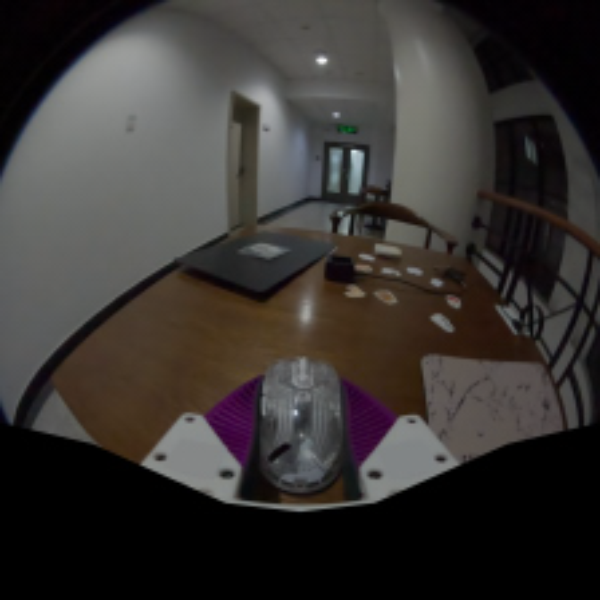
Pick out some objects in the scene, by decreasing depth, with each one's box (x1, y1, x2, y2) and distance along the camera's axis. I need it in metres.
1. wooden chair: [329, 201, 458, 254]; 1.213 m
2. white small box: [375, 244, 402, 257]; 0.539 m
3. black laptop: [177, 233, 335, 295]; 0.433 m
4. black power adapter: [324, 254, 356, 284]; 0.401 m
5. small sticker: [346, 284, 364, 297]; 0.378 m
6. small sticker: [375, 289, 396, 305]; 0.369 m
7. small sticker: [431, 313, 455, 332]; 0.313 m

